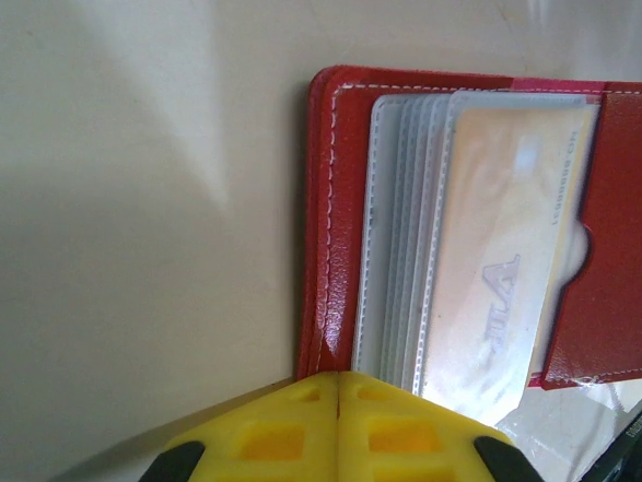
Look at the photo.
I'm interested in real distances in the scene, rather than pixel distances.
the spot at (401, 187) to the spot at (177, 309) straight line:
4 cm.
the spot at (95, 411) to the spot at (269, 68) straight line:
6 cm.
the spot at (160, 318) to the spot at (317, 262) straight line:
3 cm.
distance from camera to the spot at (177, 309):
7 cm.
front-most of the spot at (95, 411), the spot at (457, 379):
The spot at (95, 411).
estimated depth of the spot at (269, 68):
7 cm.
